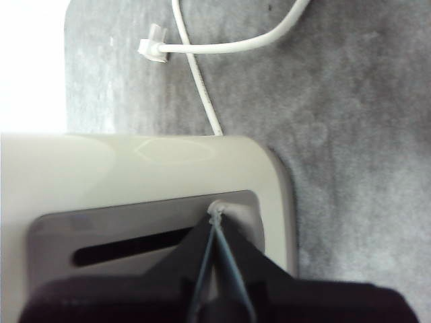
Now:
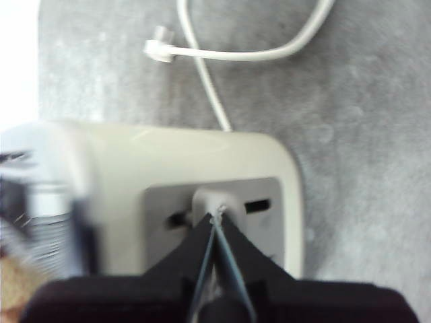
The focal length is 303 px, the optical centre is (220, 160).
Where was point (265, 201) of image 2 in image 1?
hidden
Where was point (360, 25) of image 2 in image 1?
out of view
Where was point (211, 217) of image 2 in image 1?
on the gripper
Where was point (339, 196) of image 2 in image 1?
[336, 212]
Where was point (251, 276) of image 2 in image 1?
on the gripper
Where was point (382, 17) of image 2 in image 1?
out of view
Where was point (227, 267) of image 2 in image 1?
on the gripper
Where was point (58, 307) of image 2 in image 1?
on the gripper
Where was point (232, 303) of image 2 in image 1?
on the gripper
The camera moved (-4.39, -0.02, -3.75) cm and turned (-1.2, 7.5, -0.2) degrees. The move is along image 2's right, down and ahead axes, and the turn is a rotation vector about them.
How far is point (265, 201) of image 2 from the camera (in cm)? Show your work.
Same point in image 1: hidden, so can't triangulate
Depth ≈ 20.8 cm
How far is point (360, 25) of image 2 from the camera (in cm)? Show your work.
Same point in image 1: out of view, so can't triangulate
Depth ≈ 20.8 cm
